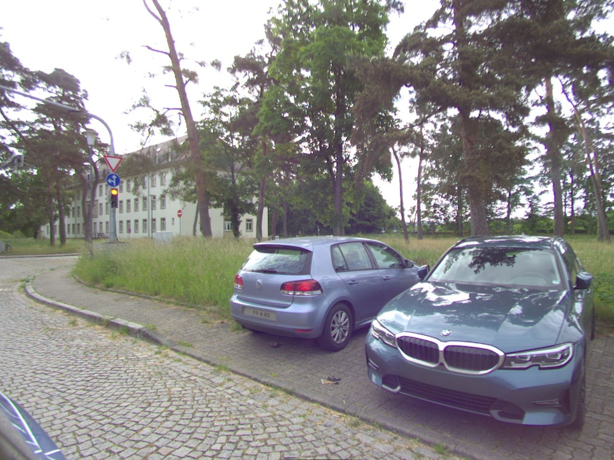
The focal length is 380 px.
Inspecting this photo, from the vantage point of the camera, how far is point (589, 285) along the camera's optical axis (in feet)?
12.1

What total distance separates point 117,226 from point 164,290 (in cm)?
6922

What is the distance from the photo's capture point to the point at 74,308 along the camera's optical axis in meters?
8.17

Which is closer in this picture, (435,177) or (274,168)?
(274,168)

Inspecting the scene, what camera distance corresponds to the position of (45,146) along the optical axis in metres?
34.8

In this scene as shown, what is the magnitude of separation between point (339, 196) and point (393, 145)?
52.5 ft

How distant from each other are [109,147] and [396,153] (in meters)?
35.3

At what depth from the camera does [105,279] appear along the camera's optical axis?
36.2 ft

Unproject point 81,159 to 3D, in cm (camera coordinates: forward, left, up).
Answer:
(3319, 1896, 581)

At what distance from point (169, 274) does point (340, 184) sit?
16440 mm

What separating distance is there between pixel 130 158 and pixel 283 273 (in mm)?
19596

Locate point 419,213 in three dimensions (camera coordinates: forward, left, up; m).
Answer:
(48.60, -14.50, 2.10)

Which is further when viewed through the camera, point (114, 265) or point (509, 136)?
point (114, 265)

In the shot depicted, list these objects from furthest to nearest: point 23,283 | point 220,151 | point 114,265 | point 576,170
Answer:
1. point 576,170
2. point 220,151
3. point 23,283
4. point 114,265

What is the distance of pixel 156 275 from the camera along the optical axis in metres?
9.85

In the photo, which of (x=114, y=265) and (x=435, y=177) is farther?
(x=435, y=177)

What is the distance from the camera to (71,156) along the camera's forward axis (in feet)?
106

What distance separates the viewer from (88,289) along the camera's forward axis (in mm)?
10932

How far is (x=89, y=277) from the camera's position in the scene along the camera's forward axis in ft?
38.8

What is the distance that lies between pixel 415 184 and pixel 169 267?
4786cm

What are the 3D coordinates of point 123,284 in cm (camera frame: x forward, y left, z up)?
(1010, 472, -137)

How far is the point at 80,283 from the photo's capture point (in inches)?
483

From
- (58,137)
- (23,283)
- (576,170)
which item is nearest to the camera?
(23,283)
